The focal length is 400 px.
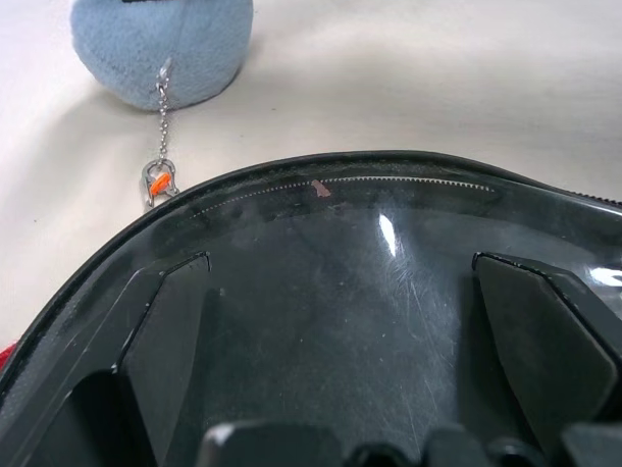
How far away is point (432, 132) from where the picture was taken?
0.152 m

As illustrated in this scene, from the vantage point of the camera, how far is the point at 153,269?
0.080 m

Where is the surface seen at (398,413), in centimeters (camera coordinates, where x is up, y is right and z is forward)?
(-4.0, 1.9, 8.8)

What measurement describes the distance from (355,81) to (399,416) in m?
0.139

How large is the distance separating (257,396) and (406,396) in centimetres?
3.4

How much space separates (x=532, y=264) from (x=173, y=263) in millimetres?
75

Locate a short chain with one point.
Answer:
(162, 113)

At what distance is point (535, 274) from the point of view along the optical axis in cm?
7.7

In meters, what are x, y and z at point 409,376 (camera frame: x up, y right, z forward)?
(-0.033, 0.023, 0.092)

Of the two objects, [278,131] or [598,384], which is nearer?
[598,384]

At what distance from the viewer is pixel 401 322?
9.9 centimetres

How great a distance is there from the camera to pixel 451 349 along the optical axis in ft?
0.308

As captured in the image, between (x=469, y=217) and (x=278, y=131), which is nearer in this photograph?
(x=469, y=217)

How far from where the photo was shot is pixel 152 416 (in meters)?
0.066

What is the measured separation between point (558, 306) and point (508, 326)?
0.017 meters

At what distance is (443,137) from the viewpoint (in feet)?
0.490

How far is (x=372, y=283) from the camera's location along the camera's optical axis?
0.105m
